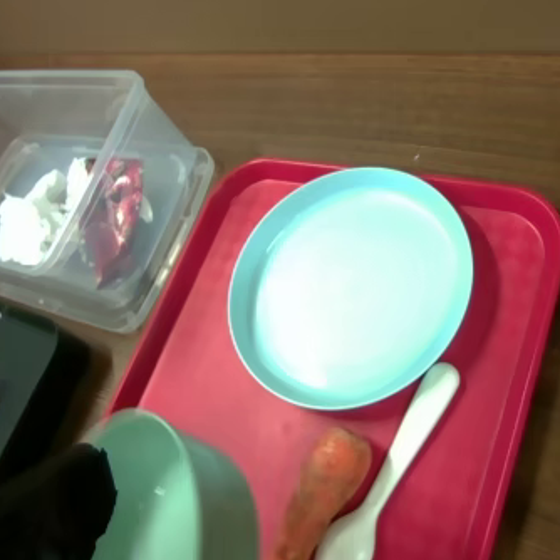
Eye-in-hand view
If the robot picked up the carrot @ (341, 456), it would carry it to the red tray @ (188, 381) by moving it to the left in the frame.
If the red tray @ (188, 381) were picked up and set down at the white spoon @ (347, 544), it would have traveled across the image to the right.
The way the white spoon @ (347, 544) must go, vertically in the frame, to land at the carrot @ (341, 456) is up.
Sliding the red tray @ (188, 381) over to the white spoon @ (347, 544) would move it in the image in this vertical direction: down.
